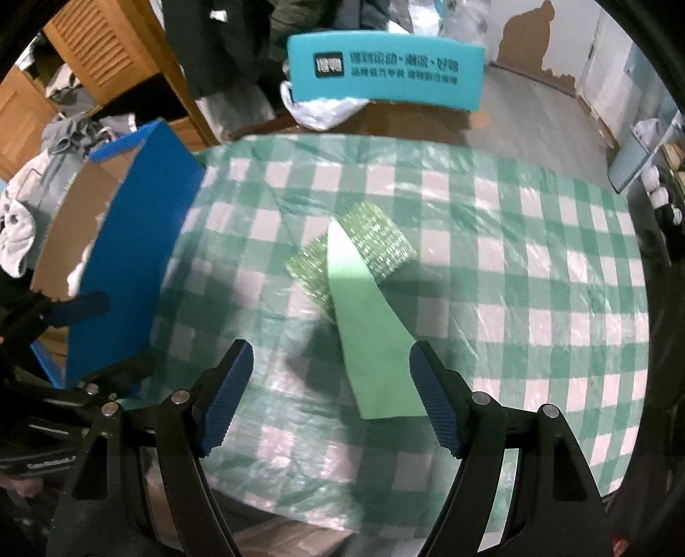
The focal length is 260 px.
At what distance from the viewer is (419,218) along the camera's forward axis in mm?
250

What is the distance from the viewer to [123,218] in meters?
0.194

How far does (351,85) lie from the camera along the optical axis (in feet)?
1.218

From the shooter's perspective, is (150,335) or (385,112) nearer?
(150,335)

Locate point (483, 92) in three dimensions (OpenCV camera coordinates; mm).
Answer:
(682, -827, 820)

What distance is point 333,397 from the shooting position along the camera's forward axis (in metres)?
0.208

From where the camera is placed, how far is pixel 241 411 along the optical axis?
207 millimetres

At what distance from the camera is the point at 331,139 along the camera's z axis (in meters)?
0.278

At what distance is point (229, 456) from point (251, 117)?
0.846m

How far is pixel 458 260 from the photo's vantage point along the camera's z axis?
0.234 meters

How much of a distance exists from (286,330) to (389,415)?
0.386ft

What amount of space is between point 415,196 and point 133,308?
32.0cm

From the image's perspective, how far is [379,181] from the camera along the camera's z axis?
265 mm

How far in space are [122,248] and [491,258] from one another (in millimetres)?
365

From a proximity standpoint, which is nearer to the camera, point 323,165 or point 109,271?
point 109,271

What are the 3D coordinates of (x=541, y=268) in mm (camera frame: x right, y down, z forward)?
(220, -9, 212)

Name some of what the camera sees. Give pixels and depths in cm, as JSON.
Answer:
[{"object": "green checked tablecloth", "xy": [535, 266], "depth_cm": 21.4}, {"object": "pale green paper sleeve", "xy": [364, 274], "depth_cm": 21.9}, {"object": "blue cardboard box", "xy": [129, 257], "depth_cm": 21.0}]

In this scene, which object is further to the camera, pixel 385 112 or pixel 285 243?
pixel 385 112
